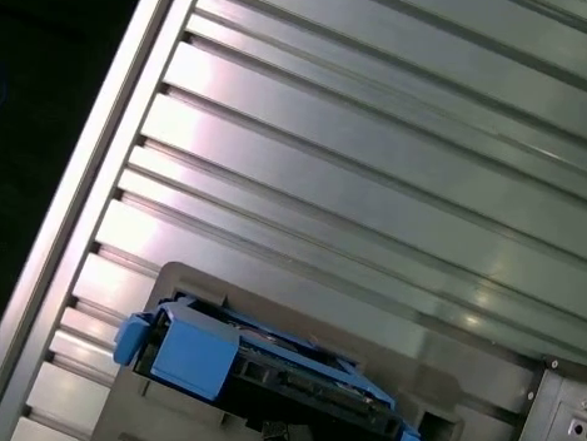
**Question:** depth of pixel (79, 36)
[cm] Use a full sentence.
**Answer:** Along the camera's viewing axis, pixel (79, 36) is 116.2 centimetres out.

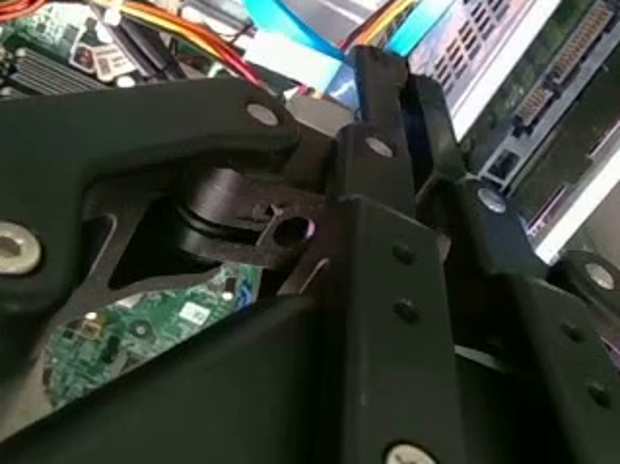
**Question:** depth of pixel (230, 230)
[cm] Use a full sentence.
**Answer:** Along the camera's viewing axis, pixel (230, 230) is 11.2 centimetres out.

